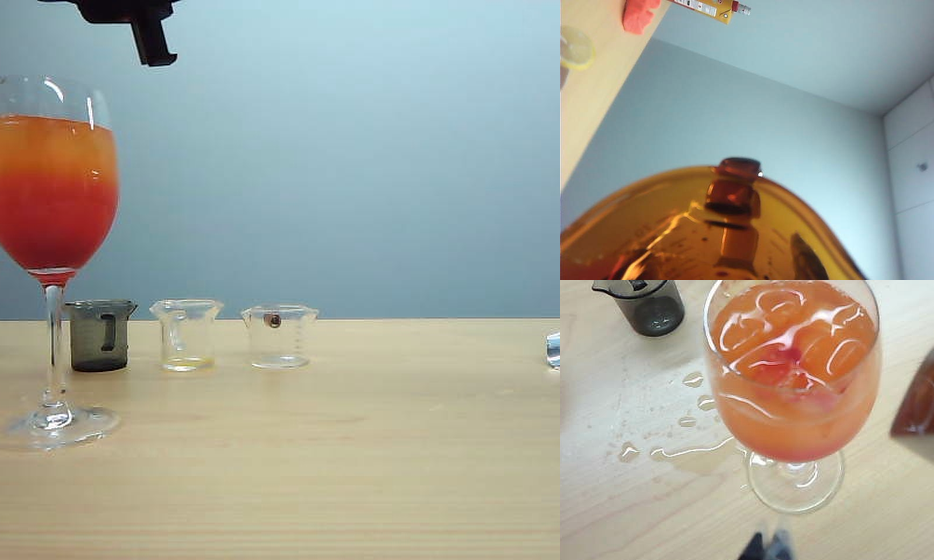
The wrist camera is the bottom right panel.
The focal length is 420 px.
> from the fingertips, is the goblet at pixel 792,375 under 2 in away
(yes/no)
No
